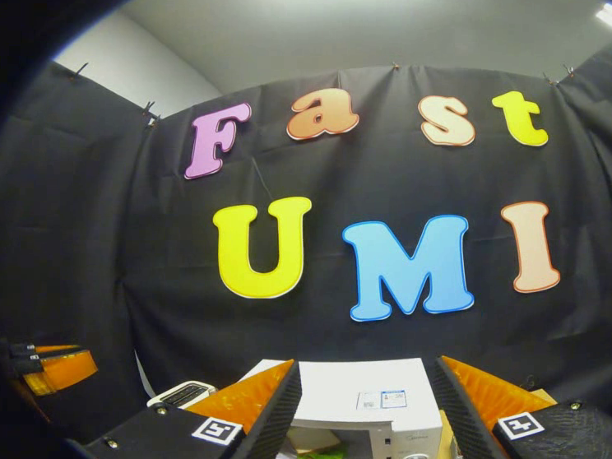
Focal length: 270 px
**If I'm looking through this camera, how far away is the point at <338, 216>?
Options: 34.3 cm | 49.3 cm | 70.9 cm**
70.9 cm

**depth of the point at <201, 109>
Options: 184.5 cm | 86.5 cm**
86.5 cm

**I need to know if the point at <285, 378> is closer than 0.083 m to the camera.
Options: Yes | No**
No

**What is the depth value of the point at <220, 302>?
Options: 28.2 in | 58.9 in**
28.2 in

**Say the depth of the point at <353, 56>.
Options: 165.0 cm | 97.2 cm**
165.0 cm

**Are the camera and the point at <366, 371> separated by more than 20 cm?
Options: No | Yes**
Yes

